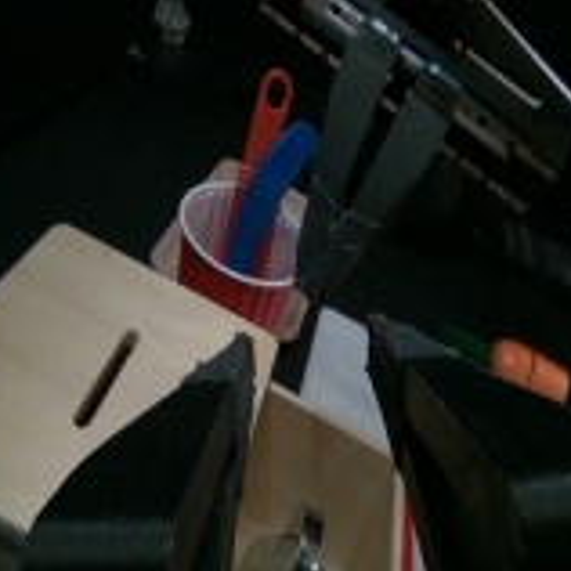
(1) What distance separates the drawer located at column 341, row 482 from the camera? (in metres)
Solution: That's 0.311 metres.
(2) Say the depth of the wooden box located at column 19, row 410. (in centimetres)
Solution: 24.1 centimetres, roughly.
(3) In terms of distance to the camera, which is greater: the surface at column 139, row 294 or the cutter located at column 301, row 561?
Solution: The surface at column 139, row 294 is the more distant one.
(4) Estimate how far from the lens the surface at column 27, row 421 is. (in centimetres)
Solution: About 23.9 centimetres.
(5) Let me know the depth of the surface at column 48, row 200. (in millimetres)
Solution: Close to 504 millimetres.
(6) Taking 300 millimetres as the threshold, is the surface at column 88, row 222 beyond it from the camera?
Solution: yes
